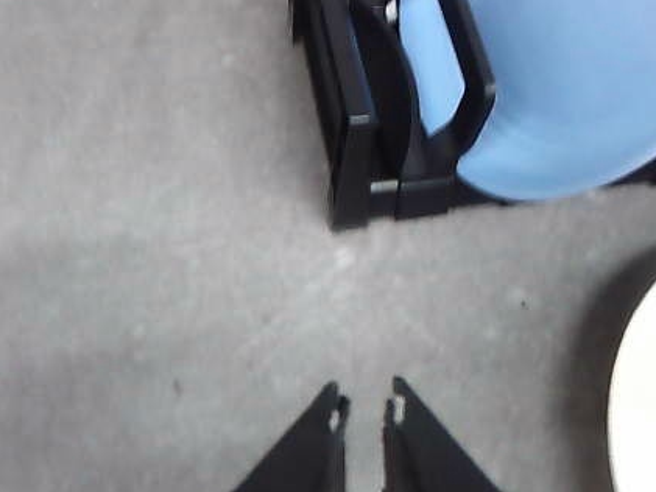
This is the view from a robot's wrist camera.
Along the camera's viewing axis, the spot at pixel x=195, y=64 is 35.0 centimeters out.
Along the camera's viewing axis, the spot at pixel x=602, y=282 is 31.2 centimeters out.
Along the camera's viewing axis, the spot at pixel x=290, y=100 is 34.4 centimeters out.
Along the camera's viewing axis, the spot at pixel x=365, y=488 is 26.6 centimeters out.
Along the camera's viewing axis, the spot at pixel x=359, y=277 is 30.5 centimeters out.
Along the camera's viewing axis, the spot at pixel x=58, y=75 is 34.0 centimeters out.
